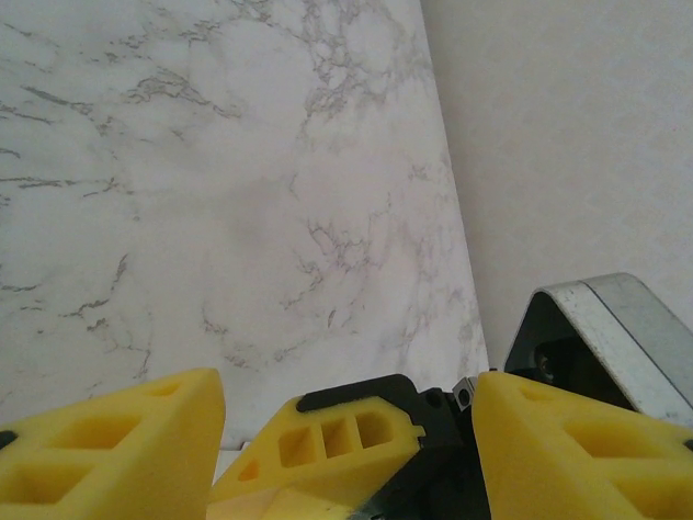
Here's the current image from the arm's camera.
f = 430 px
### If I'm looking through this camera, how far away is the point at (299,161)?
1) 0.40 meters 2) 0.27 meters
2

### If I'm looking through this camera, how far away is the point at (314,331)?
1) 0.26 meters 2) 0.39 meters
1

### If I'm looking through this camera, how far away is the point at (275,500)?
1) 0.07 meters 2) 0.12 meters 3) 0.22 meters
2

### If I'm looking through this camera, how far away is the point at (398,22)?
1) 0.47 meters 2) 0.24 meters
1

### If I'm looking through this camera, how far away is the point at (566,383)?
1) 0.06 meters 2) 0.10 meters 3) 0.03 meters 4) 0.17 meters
2

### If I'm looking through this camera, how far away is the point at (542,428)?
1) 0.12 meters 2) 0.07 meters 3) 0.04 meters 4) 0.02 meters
2

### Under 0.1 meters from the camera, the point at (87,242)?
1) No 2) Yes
1

